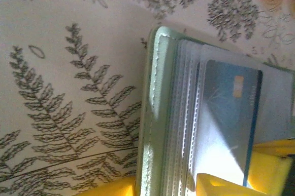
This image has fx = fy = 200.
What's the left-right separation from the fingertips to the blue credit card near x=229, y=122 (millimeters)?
right by 34 millimeters
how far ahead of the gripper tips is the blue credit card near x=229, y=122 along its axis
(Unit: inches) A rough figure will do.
1 inch
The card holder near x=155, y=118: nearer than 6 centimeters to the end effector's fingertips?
yes
